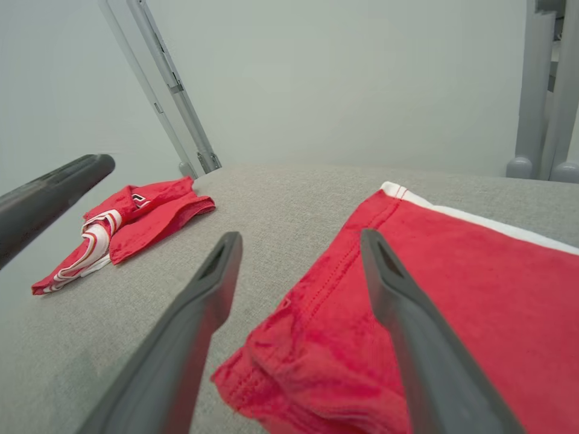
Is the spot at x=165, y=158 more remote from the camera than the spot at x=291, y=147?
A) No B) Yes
B) Yes
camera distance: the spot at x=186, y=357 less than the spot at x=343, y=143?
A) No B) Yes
B) Yes
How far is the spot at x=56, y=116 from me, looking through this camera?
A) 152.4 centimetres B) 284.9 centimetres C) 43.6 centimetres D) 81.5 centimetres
D) 81.5 centimetres
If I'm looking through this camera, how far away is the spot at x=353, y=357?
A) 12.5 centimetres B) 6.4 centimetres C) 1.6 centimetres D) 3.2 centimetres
A) 12.5 centimetres
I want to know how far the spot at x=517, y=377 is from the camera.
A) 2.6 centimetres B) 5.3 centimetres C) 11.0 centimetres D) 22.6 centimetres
C) 11.0 centimetres
